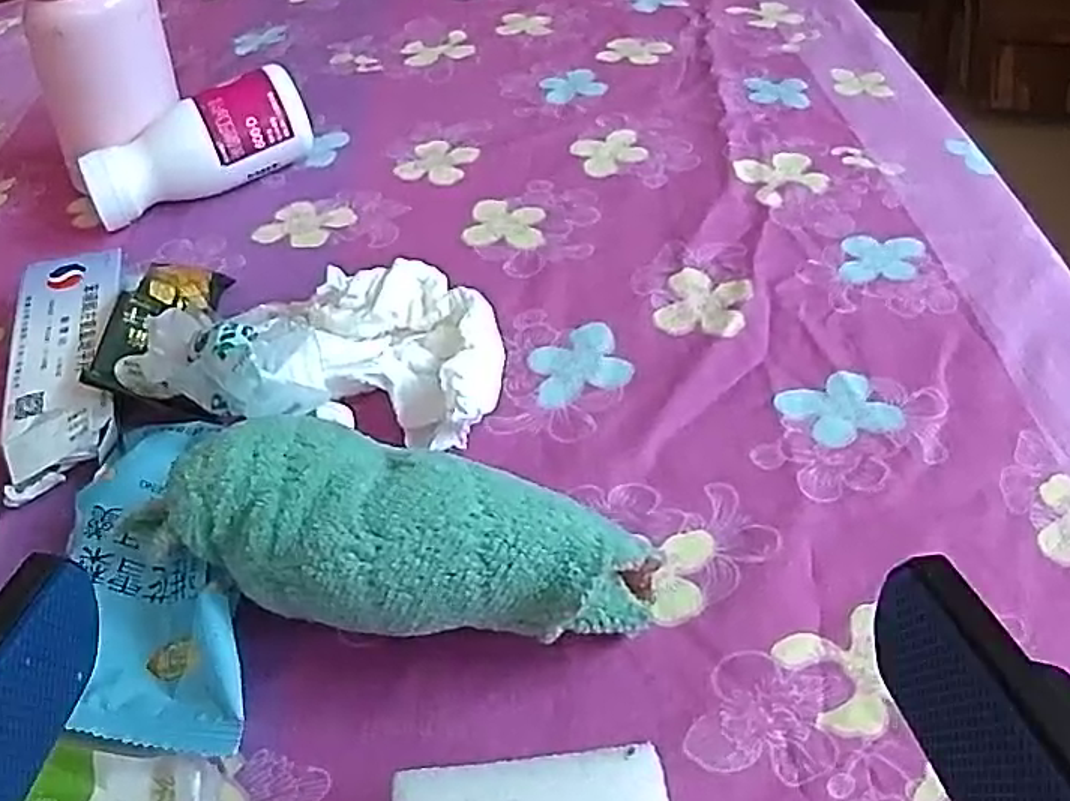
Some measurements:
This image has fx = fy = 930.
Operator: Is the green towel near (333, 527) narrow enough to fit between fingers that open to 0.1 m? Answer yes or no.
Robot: Yes.
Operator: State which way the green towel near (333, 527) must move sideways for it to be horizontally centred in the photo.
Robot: right
